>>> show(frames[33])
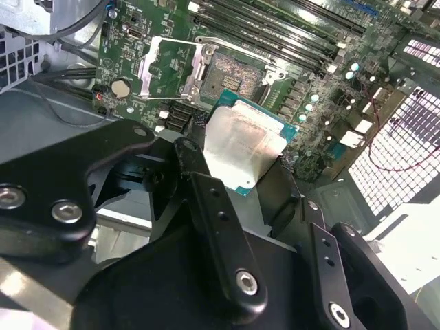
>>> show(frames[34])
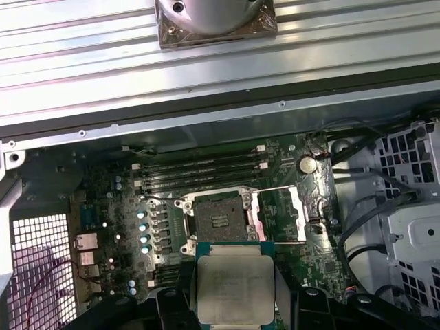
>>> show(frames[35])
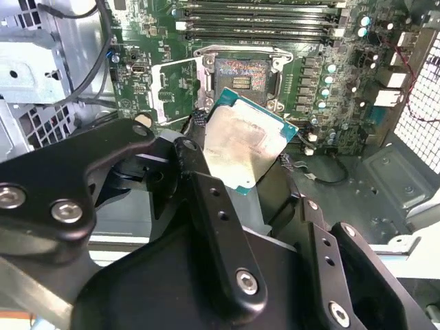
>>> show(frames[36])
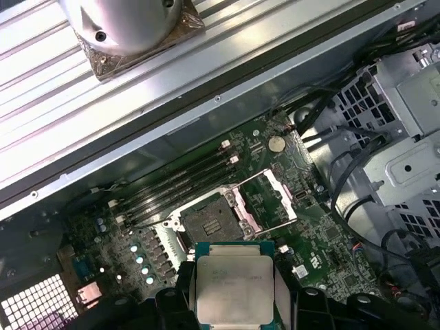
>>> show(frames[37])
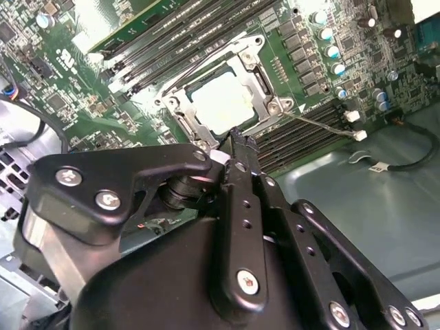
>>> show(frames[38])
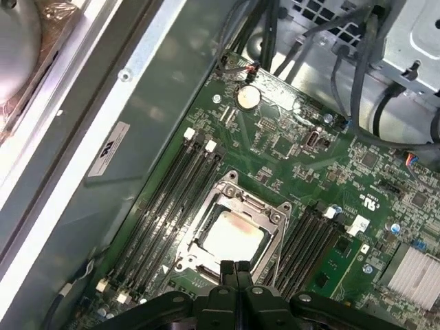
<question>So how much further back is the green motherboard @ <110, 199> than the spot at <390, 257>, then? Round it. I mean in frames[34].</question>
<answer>8 cm.</answer>
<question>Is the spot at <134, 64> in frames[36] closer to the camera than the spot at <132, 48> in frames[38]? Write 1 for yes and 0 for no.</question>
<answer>0</answer>
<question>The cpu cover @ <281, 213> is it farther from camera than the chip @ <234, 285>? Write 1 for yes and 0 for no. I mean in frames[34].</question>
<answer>1</answer>
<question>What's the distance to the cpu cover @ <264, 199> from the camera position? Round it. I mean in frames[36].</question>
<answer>32 cm.</answer>
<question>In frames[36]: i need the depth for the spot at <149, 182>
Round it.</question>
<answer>33 cm.</answer>
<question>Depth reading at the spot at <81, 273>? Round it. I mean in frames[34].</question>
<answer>30 cm.</answer>
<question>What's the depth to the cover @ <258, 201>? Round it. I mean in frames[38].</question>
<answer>24 cm.</answer>
